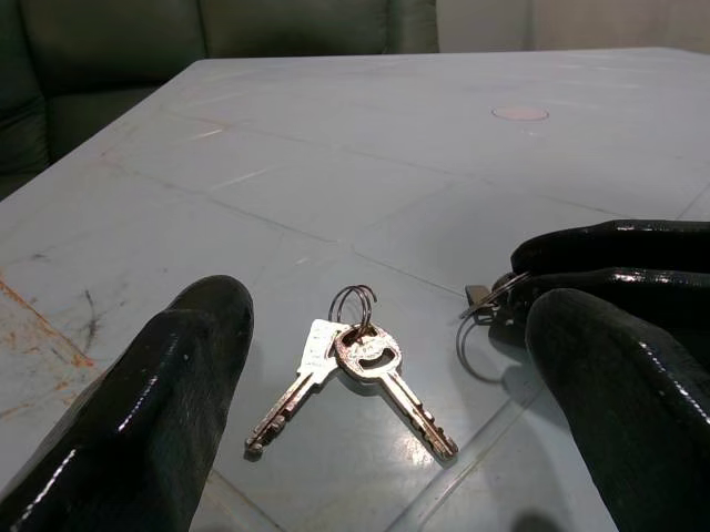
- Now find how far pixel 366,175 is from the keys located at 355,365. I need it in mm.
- 170 millimeters
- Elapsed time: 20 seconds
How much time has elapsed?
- 20 seconds have elapsed.
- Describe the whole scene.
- Two metal keys joined by small rings lie on a scuffed, pale grey surface between black, glossy gripper fingers. At the right, the fingers are by another metal ring with a small metal piece. Dark green padded upholstery is visible in the background.
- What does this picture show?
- It shows a pair of metal keys on a worn grey surface, with black gripper fingers on either side.
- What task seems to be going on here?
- Handling keys and key rings
